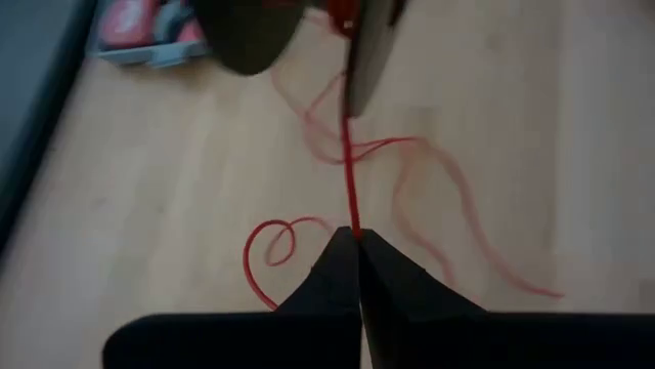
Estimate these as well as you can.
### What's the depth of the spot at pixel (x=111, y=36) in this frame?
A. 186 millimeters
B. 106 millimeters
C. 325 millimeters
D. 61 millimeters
C.

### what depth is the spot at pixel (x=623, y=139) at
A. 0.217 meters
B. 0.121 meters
A.

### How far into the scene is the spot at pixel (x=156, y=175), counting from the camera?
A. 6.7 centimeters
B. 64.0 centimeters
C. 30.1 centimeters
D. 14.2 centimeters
C.

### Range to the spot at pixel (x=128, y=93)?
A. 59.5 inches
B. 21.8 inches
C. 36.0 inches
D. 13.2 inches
D.

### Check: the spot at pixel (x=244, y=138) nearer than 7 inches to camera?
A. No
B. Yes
A.

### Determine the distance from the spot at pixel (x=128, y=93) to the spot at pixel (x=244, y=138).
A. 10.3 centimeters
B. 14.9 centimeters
B.

